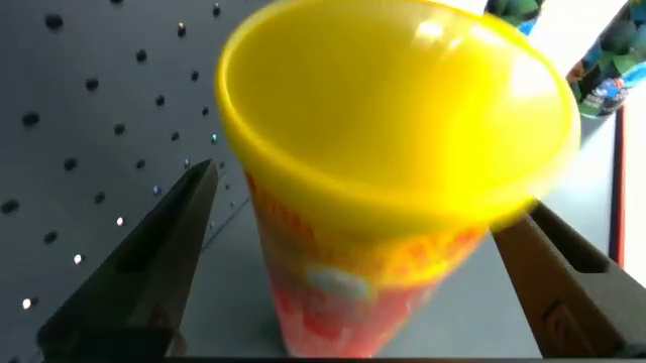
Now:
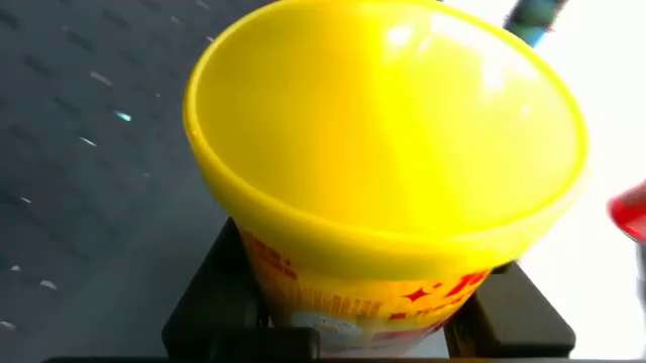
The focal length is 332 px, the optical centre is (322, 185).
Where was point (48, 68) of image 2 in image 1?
[161, 100]
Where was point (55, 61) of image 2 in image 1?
[167, 93]
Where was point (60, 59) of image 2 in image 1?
[171, 92]
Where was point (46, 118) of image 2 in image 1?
[153, 147]
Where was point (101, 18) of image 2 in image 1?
[209, 51]
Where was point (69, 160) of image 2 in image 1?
[165, 186]
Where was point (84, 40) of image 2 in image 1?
[192, 73]
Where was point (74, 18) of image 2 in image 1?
[187, 53]
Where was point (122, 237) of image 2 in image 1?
[200, 260]
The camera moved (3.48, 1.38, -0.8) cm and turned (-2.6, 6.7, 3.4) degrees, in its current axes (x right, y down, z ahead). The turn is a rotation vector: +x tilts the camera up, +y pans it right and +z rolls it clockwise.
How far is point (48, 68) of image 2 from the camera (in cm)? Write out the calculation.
Same point in image 1: (161, 100)
Lens distortion: small
With the camera's turn undone = (161, 100) rotated by (2.6, -6.7, -3.4) degrees = (102, 89)
Parallax in x = 102 − 48 = 54 px
Pixels from centre = 102 − 322 = -220 px
Depth = (focal length × move right − pixels from centre × move ahead) ÷ parallax = (332 × 3.48 − (-220) × (-0.8)) ÷ 54 = (1155.36 − 176) ÷ 54 = 979.36 ÷ 54 = 18.1 cm
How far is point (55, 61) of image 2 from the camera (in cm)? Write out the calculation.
Same point in image 1: (167, 93)
Lens distortion: small
With the camera's turn undone = (167, 93) rotated by (2.6, -6.7, -3.4) degrees = (108, 81)
Parallax in x = 108 − 55 = 53 px
Pixels from centre = 108 − 322 = -214 px
Depth = (focal length × move right − pixels from centre × move ahead) ÷ parallax = (332 × 3.48 − (-214) × (-0.8)) ÷ 53 = (1155.36 − 171.2) ÷ 53 = 984.16 ÷ 53 = 18.6 cm
